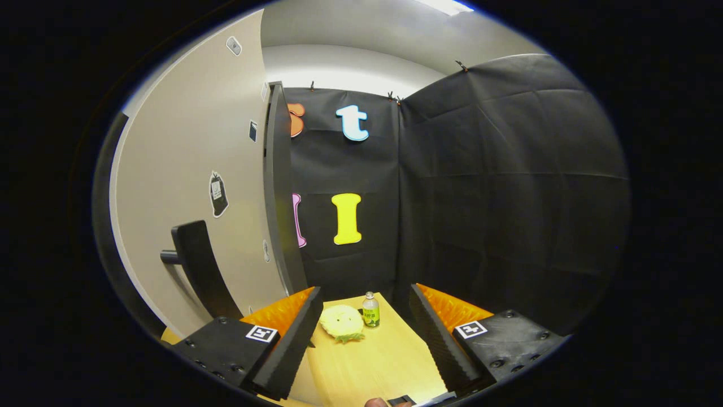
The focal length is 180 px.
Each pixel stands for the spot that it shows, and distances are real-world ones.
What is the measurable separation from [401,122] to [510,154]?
2.546ft

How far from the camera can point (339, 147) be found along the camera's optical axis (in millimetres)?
943

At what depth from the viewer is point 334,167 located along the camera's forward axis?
945 millimetres

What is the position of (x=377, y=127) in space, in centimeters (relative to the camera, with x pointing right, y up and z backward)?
(6.5, 57.6, -101.3)

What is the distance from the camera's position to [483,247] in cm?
62.7

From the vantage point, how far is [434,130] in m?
0.821

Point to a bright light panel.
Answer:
[449,5]

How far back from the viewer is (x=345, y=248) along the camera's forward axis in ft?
3.330

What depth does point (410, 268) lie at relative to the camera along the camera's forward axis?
3.513 feet

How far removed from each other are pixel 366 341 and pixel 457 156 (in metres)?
0.915

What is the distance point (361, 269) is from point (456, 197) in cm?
70.6

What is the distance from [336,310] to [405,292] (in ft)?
2.157

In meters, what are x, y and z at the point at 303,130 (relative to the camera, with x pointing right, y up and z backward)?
(-0.338, 0.489, -0.856)

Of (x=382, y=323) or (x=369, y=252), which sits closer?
(x=382, y=323)

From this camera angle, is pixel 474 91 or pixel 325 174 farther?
pixel 325 174

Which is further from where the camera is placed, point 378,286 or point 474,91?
point 378,286

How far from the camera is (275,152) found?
366 millimetres

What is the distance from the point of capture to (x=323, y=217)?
3.130 feet
